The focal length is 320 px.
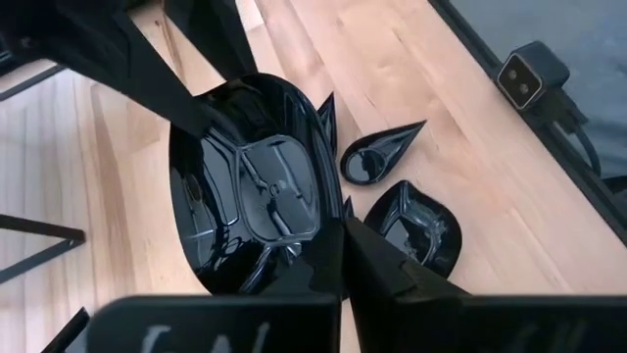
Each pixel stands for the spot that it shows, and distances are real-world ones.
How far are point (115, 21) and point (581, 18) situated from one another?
44.6 centimetres

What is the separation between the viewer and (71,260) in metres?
0.378

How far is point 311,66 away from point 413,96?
13.3 centimetres

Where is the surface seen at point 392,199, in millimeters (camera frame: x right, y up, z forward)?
(71, -19, 295)

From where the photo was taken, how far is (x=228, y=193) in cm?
13.4

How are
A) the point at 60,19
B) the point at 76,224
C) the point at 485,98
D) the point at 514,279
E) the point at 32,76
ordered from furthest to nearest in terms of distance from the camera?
the point at 32,76
the point at 76,224
the point at 485,98
the point at 514,279
the point at 60,19

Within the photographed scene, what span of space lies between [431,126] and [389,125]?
0.044 metres

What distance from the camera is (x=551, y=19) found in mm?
349

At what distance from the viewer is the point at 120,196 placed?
39.3 cm

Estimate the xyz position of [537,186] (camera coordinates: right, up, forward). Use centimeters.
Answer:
(20.7, -0.7, 29.3)

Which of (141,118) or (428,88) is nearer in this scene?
(428,88)

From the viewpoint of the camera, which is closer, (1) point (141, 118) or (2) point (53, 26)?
(2) point (53, 26)

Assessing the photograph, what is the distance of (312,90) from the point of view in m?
0.384

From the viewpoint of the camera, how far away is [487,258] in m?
0.283

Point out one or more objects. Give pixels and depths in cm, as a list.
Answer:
- lobed dish (414, 218): 28.3 cm
- rounded plate (257, 186): 13.0 cm
- teardrop plate (380, 155): 32.4 cm

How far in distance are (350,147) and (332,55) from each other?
135mm

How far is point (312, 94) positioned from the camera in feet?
1.251

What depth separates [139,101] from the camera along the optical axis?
12.7 centimetres
